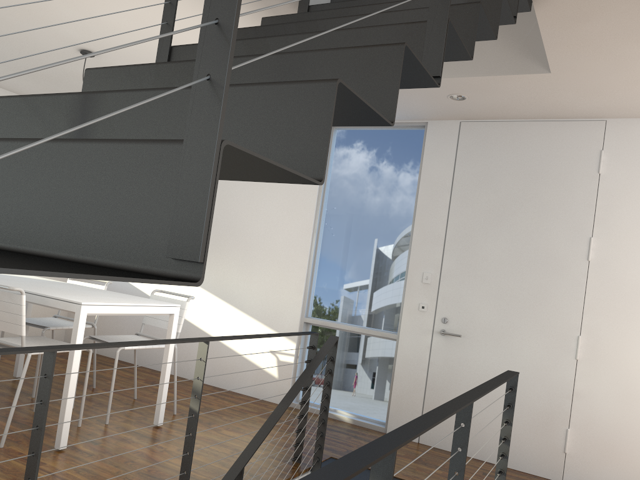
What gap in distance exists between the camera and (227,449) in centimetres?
306

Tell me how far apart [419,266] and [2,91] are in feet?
12.3

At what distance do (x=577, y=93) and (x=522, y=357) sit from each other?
5.20 ft

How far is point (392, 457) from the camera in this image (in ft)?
3.61

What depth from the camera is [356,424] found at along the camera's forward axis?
3937mm

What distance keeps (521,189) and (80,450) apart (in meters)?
2.95

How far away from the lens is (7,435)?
2.81 meters

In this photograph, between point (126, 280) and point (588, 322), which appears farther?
point (588, 322)

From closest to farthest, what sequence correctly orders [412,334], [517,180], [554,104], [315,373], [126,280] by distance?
1. [126,280]
2. [554,104]
3. [517,180]
4. [412,334]
5. [315,373]

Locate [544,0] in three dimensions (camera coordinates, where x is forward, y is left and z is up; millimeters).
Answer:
(2150, -872, 986)

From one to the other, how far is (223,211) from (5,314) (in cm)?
216

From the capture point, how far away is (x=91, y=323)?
3896 millimetres

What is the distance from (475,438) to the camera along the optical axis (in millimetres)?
3531

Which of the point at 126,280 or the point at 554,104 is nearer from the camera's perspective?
the point at 126,280

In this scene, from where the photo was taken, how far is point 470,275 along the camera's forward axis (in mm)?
3643

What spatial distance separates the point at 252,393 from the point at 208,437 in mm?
1139

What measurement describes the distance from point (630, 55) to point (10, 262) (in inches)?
109

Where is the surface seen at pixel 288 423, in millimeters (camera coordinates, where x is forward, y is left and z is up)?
(3738, 213, -1140)

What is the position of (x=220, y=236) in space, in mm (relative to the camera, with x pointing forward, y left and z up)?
(4646, 836, 150)

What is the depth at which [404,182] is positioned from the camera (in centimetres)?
400

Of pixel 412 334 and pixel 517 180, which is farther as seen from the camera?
pixel 412 334

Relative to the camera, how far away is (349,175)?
13.8 feet

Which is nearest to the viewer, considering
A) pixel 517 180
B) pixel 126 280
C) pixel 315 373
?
pixel 126 280
